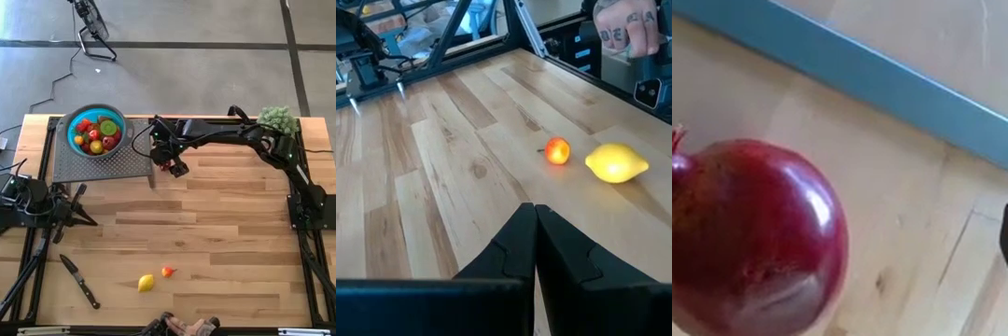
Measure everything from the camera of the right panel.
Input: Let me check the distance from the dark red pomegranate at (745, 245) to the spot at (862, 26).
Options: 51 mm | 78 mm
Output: 78 mm
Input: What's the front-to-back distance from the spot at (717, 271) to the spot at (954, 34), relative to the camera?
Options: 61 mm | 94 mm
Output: 61 mm
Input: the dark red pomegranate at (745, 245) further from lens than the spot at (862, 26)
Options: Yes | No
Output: No
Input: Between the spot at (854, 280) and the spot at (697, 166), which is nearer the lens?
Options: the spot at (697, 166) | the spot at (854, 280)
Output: the spot at (697, 166)
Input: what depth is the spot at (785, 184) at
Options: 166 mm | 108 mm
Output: 108 mm
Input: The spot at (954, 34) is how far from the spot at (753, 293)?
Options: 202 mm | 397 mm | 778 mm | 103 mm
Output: 103 mm
